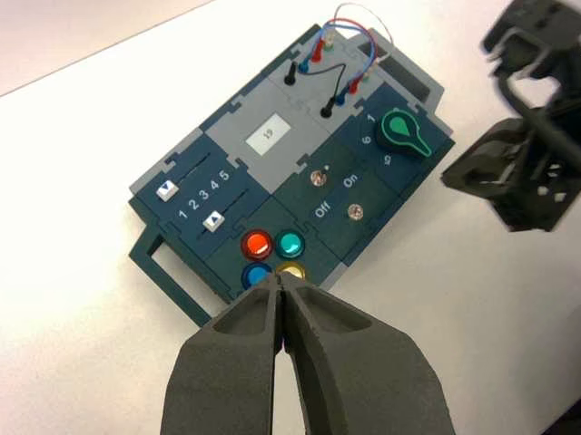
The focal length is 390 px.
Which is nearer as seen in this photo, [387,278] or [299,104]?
[299,104]

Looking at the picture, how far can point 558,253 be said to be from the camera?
55.6 centimetres

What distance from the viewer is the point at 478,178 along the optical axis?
348mm

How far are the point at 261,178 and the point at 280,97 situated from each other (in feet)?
0.32

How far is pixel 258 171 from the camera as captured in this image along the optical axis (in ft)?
1.35

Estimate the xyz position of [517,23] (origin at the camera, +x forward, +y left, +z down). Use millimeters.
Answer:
(258, -141, -122)

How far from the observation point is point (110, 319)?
0.43 metres

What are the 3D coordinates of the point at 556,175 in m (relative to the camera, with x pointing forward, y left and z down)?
(0.292, -0.186, -0.030)

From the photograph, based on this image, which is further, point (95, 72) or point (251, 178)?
point (95, 72)

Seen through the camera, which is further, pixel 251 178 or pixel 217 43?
pixel 217 43

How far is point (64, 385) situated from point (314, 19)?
574 mm

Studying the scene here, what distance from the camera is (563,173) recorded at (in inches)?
11.41

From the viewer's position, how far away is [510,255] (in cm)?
54.2

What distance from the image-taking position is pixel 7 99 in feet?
1.53

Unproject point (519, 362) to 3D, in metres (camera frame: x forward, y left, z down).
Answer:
(0.513, -0.283, 0.180)

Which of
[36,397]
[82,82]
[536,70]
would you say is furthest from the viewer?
[82,82]

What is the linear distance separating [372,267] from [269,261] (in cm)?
16.8

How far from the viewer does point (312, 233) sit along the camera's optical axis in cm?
40.7

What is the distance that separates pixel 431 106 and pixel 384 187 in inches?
4.72

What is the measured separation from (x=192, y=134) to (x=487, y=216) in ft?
1.31

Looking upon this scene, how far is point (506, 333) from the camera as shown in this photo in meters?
0.52

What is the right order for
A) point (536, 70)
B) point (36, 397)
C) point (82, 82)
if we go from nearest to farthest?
1. point (536, 70)
2. point (36, 397)
3. point (82, 82)

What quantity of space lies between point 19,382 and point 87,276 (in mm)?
133
